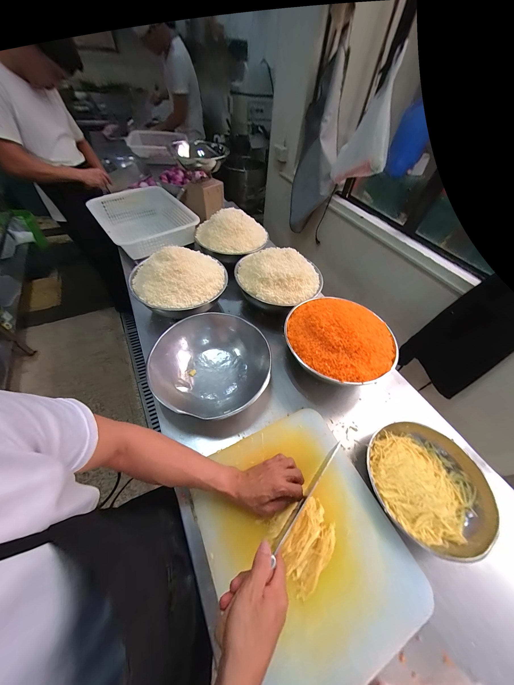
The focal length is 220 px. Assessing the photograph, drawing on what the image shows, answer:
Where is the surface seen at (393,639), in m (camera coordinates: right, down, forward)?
(0.212, 0.462, 0.345)

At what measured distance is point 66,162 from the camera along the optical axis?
1.176 metres

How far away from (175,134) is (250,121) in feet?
2.340

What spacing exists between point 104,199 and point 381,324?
134.9 cm

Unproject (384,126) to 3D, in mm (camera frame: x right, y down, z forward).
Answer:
(607, -1033, 1059)

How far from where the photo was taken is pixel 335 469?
1.714ft

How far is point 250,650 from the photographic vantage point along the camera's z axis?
0.243 metres

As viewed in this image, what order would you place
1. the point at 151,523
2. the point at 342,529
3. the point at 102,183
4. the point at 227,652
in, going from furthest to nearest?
the point at 102,183 > the point at 342,529 > the point at 151,523 > the point at 227,652

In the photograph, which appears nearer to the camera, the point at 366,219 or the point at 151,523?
the point at 151,523

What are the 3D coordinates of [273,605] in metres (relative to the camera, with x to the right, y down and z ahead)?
(0.020, 0.328, 0.276)

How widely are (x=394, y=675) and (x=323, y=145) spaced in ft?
6.568

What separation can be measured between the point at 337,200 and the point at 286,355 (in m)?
1.260

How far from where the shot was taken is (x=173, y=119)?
6.399 ft

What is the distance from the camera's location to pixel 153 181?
4.995 ft

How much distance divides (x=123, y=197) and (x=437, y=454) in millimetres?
1602

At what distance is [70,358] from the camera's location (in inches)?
68.72

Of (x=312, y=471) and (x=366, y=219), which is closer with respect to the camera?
(x=312, y=471)

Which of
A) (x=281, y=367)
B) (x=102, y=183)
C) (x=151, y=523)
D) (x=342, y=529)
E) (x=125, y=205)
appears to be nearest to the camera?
(x=151, y=523)

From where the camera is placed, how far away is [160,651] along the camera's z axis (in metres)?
0.281

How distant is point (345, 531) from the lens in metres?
0.445

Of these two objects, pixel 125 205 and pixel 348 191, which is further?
pixel 348 191

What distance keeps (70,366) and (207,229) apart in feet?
5.310

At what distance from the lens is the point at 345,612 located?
0.360 meters
